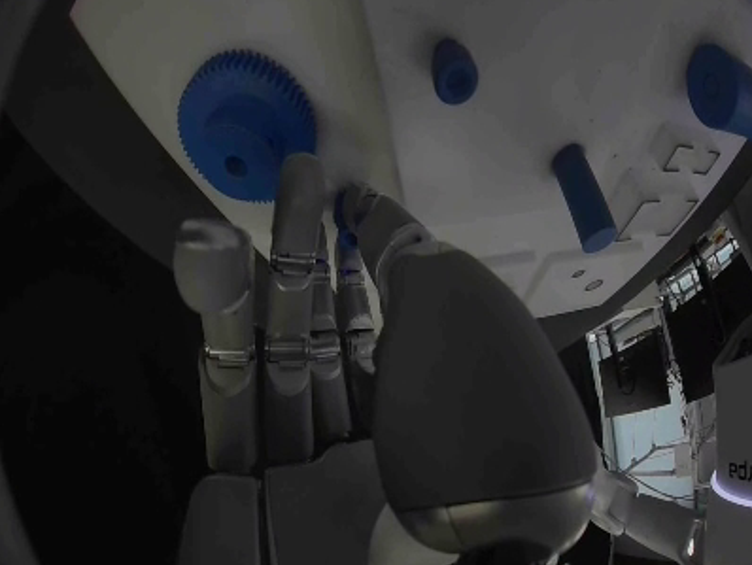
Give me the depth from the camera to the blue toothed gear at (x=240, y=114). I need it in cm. 7.3 cm
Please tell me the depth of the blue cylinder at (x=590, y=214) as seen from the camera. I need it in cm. 8.1 cm
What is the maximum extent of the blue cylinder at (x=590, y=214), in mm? 38 mm
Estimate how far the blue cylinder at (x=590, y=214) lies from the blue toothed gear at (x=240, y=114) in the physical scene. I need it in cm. 13.5 cm
